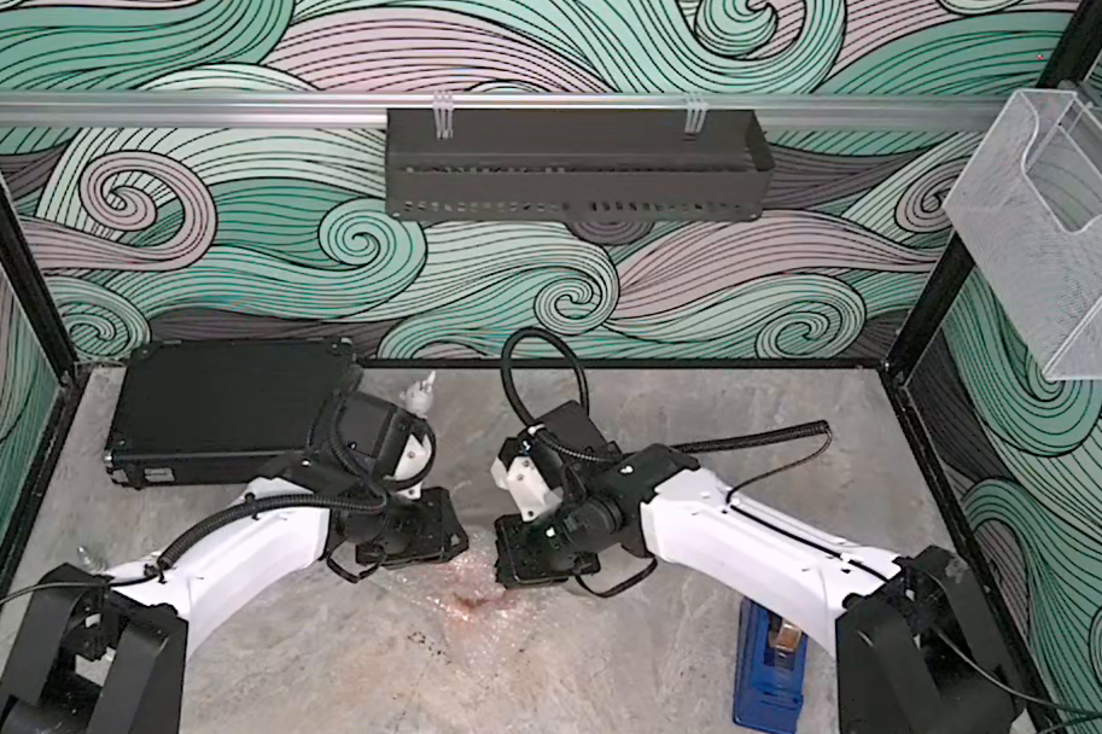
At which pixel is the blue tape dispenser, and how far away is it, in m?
(768, 693), 0.858 m
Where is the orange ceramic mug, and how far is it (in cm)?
(466, 600), 88.2 cm
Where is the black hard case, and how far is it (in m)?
(198, 396), 1.134 m
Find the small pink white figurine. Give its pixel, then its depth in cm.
(418, 397), 109.8 cm
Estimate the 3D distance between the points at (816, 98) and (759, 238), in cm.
19.4
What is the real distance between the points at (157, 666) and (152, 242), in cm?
78.8
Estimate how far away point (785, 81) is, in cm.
96.7
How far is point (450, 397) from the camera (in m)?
1.189
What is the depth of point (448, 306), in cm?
120.7
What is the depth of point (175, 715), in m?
0.508
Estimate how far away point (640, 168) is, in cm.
96.8
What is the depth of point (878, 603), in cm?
50.5
